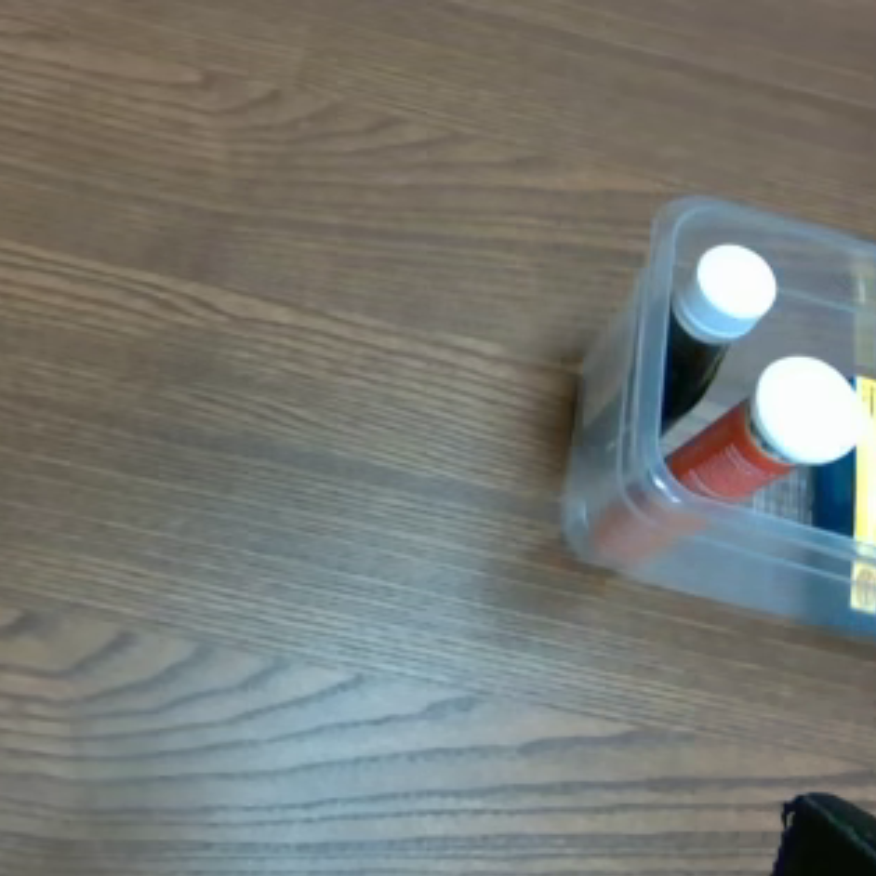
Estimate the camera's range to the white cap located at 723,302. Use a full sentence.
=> The range from the camera to the white cap located at 723,302 is 31.0cm.
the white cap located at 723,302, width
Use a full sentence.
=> Edge to edge, the white cap located at 723,302 spans 3.5cm.
